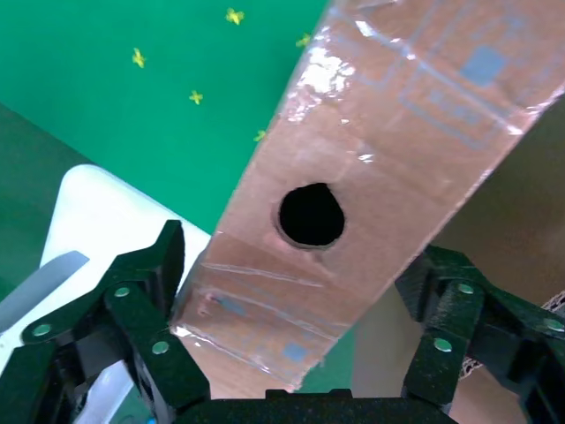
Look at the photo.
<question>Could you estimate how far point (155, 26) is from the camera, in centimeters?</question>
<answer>31.5 cm.</answer>
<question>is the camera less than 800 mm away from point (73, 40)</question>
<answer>Yes.</answer>
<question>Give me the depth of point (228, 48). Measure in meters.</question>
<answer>0.310 m.</answer>
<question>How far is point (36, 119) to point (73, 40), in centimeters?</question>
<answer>10.4 cm.</answer>
